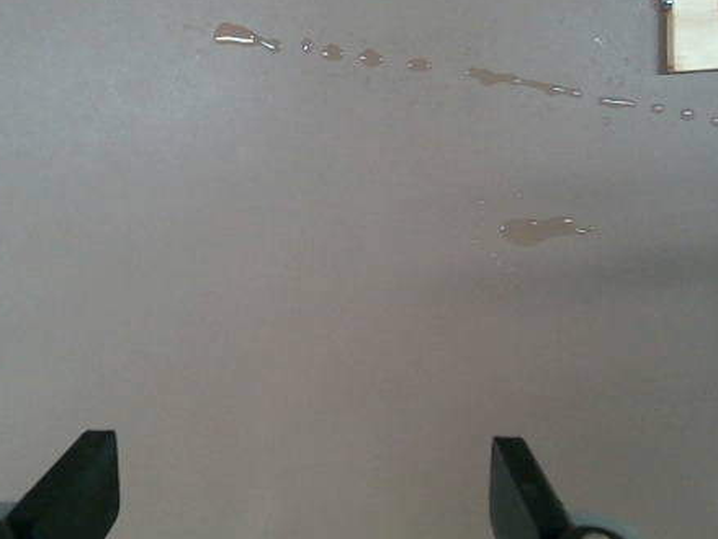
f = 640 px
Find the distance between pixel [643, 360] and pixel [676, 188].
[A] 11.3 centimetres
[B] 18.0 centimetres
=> B
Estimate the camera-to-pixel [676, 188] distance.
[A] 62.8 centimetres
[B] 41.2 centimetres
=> A
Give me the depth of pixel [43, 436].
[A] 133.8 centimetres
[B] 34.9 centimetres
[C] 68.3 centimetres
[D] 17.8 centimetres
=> C
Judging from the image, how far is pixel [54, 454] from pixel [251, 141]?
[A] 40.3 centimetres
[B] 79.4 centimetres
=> A
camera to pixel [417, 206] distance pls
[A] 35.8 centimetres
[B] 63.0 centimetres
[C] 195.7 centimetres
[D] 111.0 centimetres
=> B
